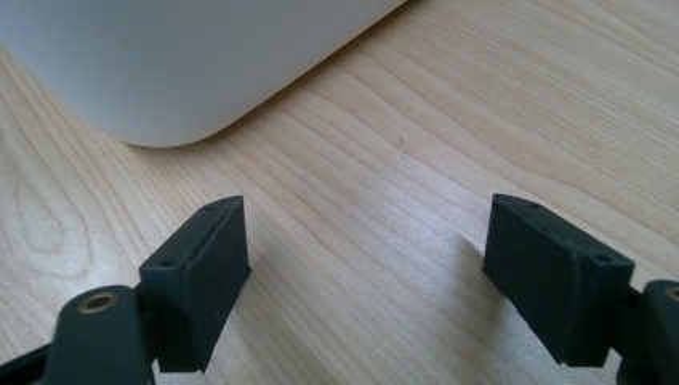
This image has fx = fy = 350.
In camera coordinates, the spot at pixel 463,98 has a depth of 14 cm.
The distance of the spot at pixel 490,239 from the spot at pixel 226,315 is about 7 cm.
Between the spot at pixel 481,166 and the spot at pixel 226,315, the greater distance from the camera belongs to the spot at pixel 481,166.
